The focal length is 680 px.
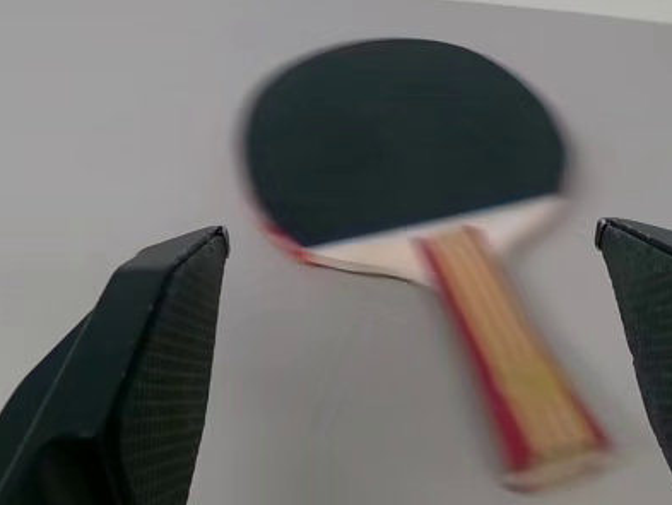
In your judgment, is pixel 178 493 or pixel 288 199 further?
pixel 288 199

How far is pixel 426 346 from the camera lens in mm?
253

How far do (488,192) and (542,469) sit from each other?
13.1cm

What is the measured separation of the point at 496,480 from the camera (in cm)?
21.7

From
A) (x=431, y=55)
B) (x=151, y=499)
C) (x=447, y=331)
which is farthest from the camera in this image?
(x=431, y=55)

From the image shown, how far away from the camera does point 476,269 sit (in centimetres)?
26.8

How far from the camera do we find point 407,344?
254 mm

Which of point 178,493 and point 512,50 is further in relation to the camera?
point 512,50

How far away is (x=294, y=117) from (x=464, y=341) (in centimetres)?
15.8

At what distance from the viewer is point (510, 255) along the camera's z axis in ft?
0.920

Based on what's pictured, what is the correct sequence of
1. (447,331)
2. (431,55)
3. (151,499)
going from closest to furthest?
(151,499)
(447,331)
(431,55)

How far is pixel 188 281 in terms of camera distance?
8.6cm

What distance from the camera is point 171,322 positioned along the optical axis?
0.259 ft

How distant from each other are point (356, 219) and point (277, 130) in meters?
0.075

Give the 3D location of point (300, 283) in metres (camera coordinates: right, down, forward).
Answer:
(-0.015, 0.012, 0.279)

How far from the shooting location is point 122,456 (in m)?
0.065

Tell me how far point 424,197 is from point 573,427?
123 mm

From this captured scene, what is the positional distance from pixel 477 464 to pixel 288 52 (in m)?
0.267

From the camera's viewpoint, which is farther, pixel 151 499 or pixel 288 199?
pixel 288 199

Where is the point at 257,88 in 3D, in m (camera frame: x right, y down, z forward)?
(-0.044, -0.092, 0.372)

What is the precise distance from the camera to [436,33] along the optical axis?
15.88 inches

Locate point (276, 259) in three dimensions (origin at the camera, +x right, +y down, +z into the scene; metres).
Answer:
(-0.025, 0.003, 0.289)

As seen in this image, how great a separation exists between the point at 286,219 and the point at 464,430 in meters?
0.120
